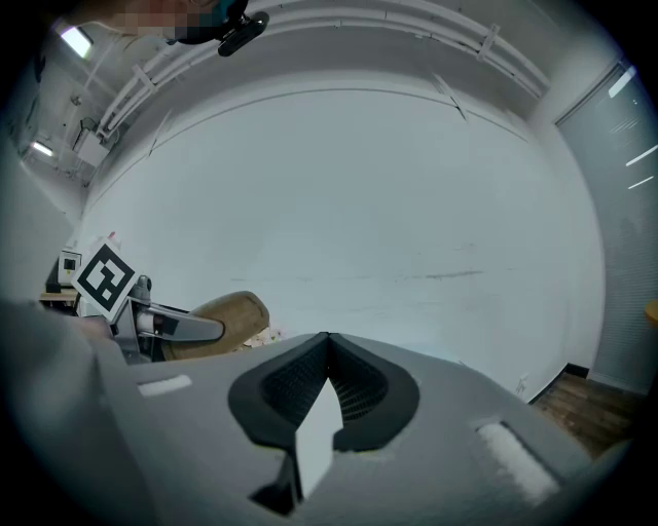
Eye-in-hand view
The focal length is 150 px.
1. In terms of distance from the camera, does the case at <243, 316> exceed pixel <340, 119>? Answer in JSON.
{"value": false}
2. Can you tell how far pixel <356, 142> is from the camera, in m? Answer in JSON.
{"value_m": 0.564}
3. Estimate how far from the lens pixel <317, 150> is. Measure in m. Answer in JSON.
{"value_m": 0.569}
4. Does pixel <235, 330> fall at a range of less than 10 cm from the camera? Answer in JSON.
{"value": false}
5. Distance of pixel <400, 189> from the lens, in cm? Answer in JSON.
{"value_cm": 53.0}
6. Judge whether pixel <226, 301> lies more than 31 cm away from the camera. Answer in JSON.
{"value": false}
